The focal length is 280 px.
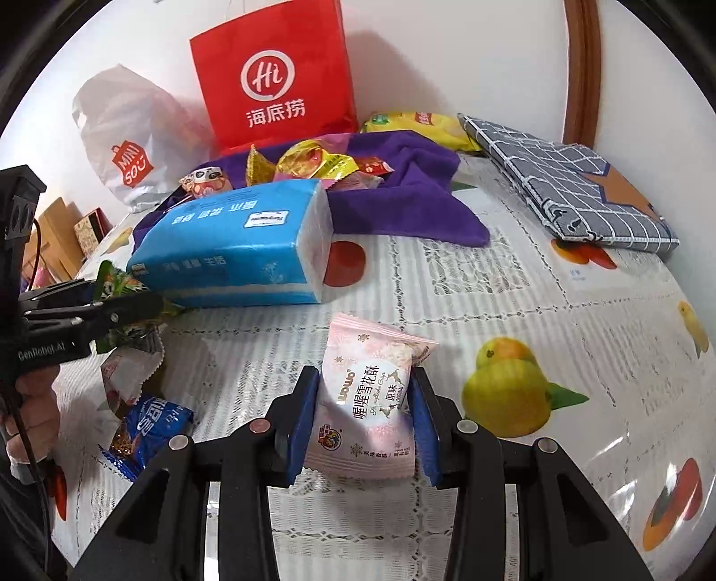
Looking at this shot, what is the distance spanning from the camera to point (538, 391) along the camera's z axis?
123mm

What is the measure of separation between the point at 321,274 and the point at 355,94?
41.1 cm

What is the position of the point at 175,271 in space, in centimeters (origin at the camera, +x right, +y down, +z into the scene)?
(-12.8, -2.3, 15.5)

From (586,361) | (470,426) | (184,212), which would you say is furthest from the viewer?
(184,212)

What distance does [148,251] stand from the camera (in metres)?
0.155

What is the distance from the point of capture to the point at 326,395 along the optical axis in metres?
0.105

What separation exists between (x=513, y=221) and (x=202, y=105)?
0.582 metres

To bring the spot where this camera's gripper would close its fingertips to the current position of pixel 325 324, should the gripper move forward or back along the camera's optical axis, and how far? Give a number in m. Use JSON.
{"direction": "forward", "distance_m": 0.041}

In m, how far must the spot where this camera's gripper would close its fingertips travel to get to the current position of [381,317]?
0.051

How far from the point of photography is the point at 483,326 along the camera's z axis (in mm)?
157

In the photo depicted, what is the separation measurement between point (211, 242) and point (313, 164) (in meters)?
0.125

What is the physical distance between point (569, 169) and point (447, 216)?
29.6 centimetres

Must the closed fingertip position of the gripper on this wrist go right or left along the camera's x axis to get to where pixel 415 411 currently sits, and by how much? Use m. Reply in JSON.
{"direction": "right", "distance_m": 0.019}

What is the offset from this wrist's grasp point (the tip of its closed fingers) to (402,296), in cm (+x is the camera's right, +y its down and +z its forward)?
(2.4, -4.1, 5.0)

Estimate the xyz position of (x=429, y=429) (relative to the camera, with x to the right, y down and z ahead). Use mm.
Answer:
(21, 40, 80)

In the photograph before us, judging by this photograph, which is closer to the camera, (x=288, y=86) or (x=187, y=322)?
(x=187, y=322)

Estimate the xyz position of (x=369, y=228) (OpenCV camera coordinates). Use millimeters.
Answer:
(5, -64, 225)

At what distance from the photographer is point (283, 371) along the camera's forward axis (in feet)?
0.494

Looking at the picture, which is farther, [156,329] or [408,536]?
[156,329]

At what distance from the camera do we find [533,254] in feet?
0.635

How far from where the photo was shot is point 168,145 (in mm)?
308

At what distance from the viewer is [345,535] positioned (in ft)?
0.284

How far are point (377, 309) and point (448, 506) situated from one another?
4.77 inches

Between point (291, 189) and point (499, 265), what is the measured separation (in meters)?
0.162

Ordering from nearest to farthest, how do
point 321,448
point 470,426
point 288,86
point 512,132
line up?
point 470,426
point 321,448
point 288,86
point 512,132

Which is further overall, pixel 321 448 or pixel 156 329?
pixel 156 329

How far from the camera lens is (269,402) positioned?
13.7 cm
